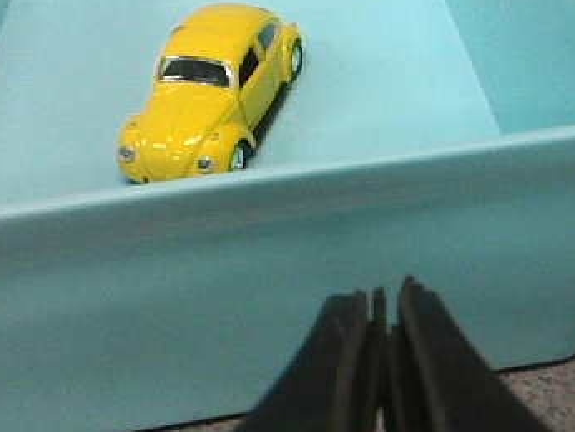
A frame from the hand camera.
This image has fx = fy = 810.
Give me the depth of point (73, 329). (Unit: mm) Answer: Its depth is about 206 millimeters.
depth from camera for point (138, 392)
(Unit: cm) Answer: I'd say 23.1 centimeters.
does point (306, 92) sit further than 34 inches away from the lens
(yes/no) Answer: No
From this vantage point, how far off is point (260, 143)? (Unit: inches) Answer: The camera is 13.2 inches from point (260, 143).
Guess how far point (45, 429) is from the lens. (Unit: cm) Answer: 24.1 centimeters.
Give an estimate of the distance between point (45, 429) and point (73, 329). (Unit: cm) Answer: They're about 5.0 centimeters apart.
